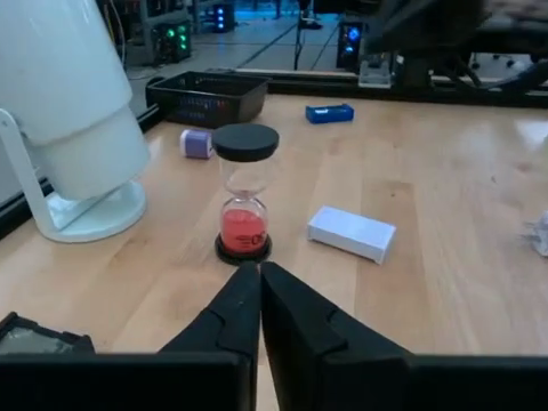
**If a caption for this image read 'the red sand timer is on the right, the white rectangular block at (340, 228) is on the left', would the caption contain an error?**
Yes

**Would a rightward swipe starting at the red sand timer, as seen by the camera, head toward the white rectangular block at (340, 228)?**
Yes

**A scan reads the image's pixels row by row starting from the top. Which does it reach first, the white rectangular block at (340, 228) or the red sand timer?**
The red sand timer

